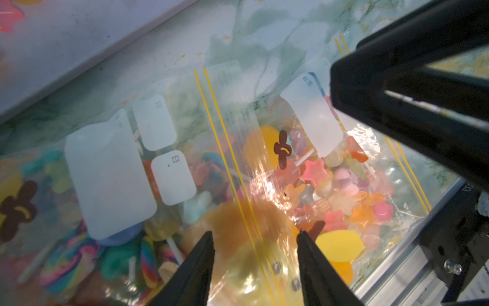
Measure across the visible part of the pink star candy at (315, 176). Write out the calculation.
True size ≈ 2.2 cm
Endpoints: (310, 160), (318, 186)
Size in pixels = sqrt((318 - 310)^2 + (186 - 160)^2) = 27 px
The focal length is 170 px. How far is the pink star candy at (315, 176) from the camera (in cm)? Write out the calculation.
Distance from the camera = focal length * true size / size in pixels = 170 * 2.2 / 27 = 13.9 cm
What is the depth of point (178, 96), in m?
0.128
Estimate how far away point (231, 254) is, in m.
0.104
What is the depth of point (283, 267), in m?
0.110
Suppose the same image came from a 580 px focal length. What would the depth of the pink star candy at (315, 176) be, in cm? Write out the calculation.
Distance from the camera = focal length * true size / size in pixels = 580 * 2.2 / 27 = 47.3 cm
